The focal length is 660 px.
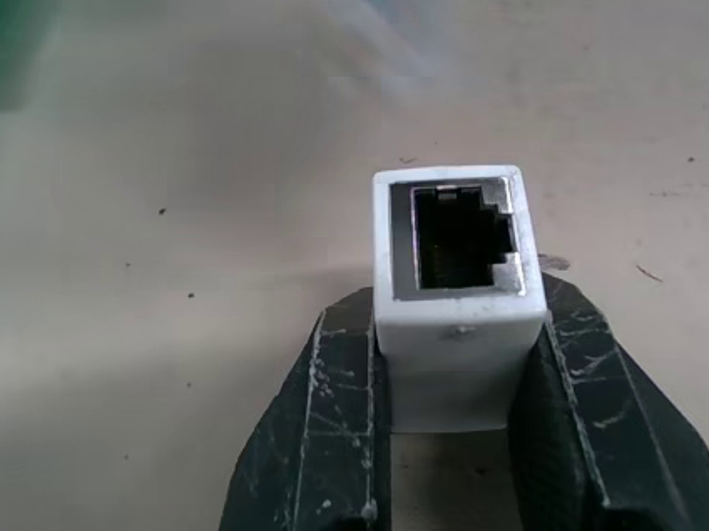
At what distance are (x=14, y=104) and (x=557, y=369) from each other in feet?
0.381

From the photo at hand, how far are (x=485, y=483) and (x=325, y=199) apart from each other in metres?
0.053

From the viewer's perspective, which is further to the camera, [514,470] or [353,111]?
[353,111]

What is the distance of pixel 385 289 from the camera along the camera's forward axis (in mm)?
75

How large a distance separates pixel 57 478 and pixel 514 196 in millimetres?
75

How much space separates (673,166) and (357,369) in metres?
0.071

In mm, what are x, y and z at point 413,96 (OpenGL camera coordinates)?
(11, 32, -123)

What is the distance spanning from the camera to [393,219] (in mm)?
80

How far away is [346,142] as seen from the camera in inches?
4.66

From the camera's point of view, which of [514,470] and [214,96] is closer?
[514,470]

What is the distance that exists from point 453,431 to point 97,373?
55mm

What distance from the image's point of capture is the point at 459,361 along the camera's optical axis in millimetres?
78

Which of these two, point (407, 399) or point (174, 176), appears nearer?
point (407, 399)

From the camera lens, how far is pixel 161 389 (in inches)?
3.94

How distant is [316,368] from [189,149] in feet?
0.207

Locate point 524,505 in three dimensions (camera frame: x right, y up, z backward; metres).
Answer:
(0.021, -0.029, -0.080)

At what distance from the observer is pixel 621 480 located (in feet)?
0.195

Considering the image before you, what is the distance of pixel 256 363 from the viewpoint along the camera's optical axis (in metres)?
0.099

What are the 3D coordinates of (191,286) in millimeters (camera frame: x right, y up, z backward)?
(-26, -3, -108)

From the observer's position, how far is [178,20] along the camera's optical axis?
5.46 inches

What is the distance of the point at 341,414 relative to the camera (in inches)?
2.64
